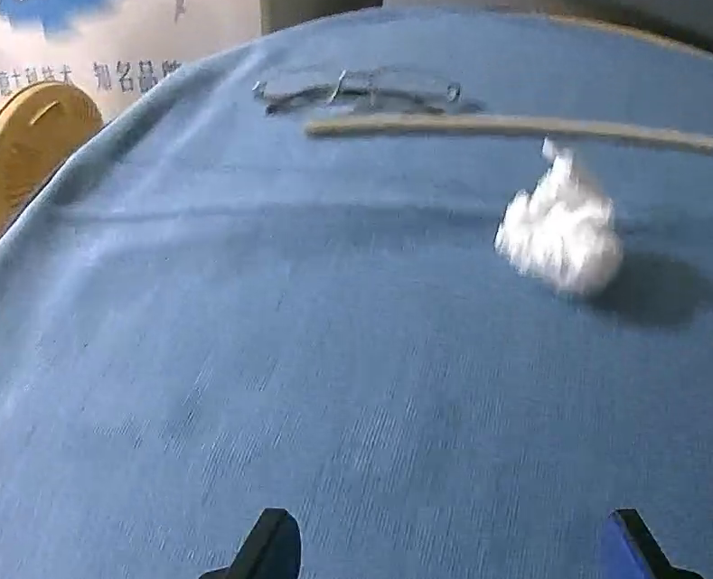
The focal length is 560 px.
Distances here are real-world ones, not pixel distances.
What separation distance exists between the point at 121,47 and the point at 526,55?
87.7 cm

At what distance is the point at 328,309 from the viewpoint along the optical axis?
22.5 centimetres

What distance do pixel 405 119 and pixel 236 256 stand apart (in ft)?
0.472

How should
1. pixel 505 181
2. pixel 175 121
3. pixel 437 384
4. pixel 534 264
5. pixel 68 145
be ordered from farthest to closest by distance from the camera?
pixel 68 145, pixel 175 121, pixel 505 181, pixel 534 264, pixel 437 384

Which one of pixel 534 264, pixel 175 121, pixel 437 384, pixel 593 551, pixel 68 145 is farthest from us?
pixel 68 145

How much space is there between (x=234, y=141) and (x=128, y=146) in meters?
0.070

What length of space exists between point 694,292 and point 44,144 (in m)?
1.025

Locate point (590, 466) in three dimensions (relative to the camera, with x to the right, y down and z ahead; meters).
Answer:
(0.080, 0.060, 0.171)

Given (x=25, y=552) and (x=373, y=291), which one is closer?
(x=25, y=552)

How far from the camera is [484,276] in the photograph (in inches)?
9.31

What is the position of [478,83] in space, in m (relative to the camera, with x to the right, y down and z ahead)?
(0.083, -0.151, 0.378)

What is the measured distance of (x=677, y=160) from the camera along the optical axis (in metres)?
0.314

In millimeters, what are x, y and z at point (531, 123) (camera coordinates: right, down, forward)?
(107, -109, 332)

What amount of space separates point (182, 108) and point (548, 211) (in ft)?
0.845

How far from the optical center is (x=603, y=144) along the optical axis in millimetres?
321

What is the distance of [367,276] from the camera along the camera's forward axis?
0.237 m

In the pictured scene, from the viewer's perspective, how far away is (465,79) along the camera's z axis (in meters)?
0.382

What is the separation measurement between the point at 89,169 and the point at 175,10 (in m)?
0.750

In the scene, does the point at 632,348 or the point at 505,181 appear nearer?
the point at 632,348

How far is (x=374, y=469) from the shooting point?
17.6 cm

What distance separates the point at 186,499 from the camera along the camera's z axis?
17.0 cm

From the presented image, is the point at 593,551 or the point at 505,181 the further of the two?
the point at 505,181

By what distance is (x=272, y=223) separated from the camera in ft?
0.869
